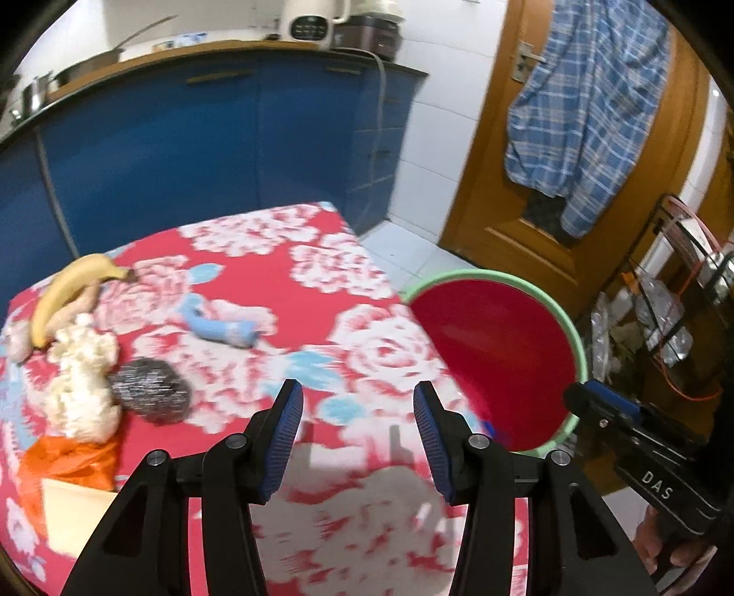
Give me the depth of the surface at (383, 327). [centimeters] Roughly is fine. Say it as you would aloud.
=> twenty-four centimetres
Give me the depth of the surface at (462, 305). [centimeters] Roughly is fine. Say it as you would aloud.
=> thirty-seven centimetres
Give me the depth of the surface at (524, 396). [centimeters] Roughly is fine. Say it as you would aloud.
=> thirty-six centimetres
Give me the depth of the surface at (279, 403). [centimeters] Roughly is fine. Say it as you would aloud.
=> ten centimetres
